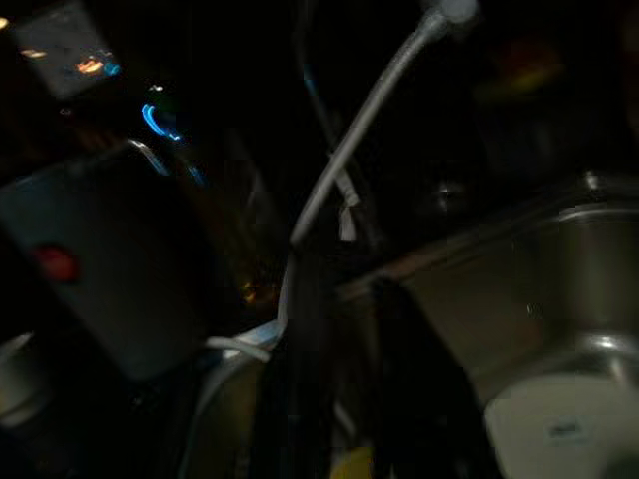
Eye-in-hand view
farther from camera: pixel [236, 255] than pixel [396, 300]? Return JSON. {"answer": true}
I want to know how far pixel [125, 73] is from the camera. Use cm. Return JSON. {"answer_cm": 47.5}
Report the point-to-point distance between pixel [45, 384] and pixel [125, 73]. Use cm. Return JSON. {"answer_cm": 39.3}
